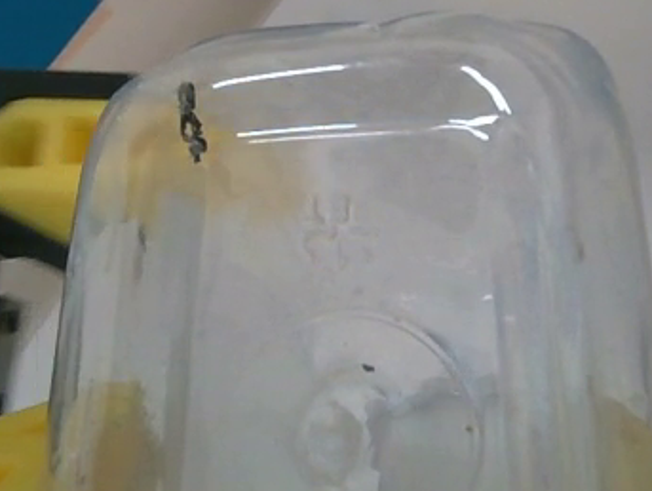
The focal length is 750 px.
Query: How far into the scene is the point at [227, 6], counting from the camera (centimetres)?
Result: That's 82.6cm.
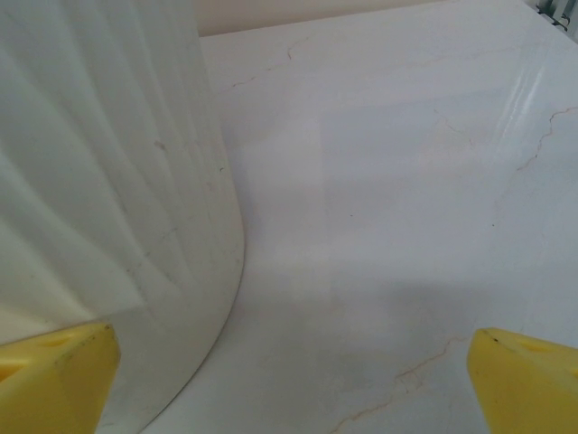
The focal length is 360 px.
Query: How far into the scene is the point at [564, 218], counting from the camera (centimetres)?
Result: That's 18.9cm.
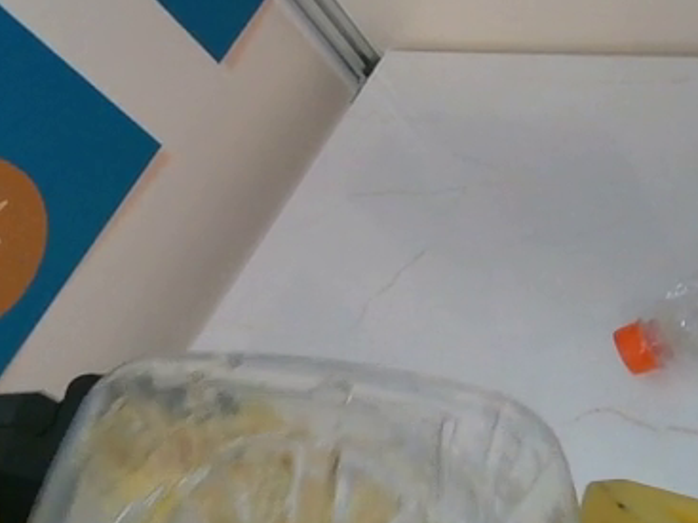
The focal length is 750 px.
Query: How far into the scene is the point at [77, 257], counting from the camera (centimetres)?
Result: That's 71.9cm.
